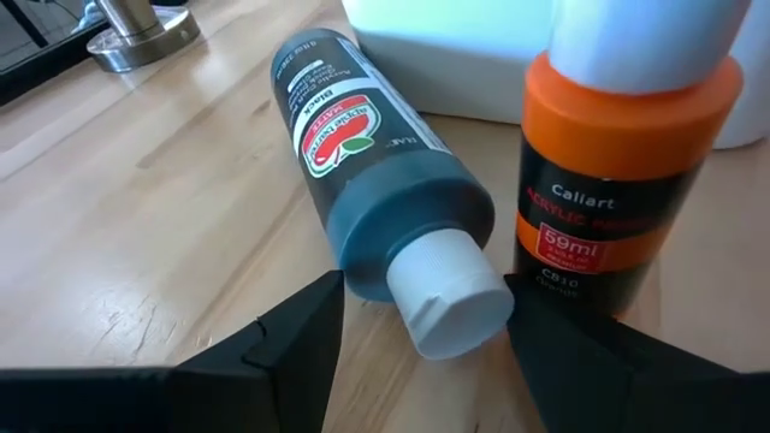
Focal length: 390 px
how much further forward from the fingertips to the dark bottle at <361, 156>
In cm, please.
0.9 centimetres
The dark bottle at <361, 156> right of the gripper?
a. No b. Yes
a. No
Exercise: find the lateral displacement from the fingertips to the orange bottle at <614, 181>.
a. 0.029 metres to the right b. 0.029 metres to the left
a. 0.029 metres to the right
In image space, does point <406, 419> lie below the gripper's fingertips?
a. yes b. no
a. yes
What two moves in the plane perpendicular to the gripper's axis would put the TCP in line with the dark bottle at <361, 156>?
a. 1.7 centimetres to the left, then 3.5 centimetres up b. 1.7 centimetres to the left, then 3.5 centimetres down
a. 1.7 centimetres to the left, then 3.5 centimetres up
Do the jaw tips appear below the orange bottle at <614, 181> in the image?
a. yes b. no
a. yes
